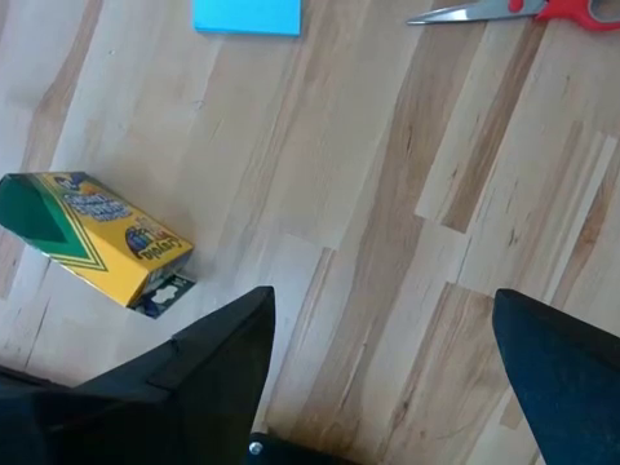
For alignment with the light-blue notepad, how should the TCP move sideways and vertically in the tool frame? 11.3 cm left and 10.0 cm up should do it.
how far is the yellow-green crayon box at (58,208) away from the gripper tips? Roughly 23.2 cm.
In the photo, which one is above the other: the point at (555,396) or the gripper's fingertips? In the photo, the gripper's fingertips are above the point at (555,396).
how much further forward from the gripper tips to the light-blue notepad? Approximately 24.2 cm.
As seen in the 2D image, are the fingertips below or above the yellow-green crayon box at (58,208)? In the 2D image, the fingertips are below the yellow-green crayon box at (58,208).
